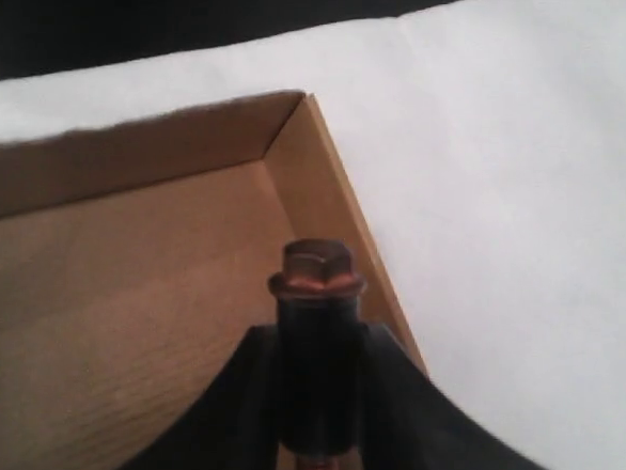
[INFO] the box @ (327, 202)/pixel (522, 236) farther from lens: Pixel (522, 236)
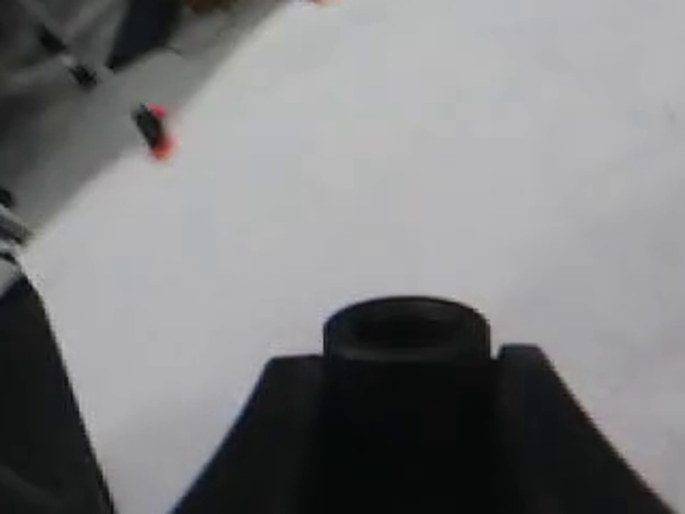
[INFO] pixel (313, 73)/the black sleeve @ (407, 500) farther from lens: Pixel (313, 73)
